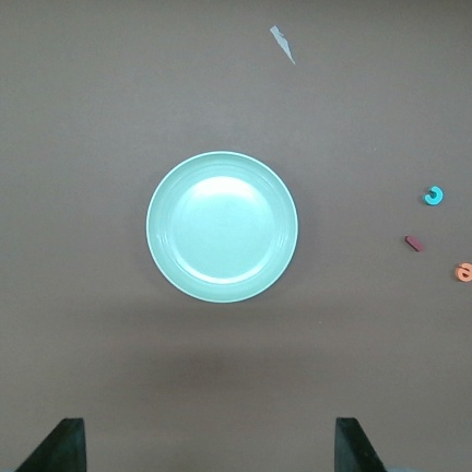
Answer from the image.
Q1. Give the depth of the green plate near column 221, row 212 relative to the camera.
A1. 56.9cm

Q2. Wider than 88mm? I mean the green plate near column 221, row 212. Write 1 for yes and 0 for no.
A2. 1

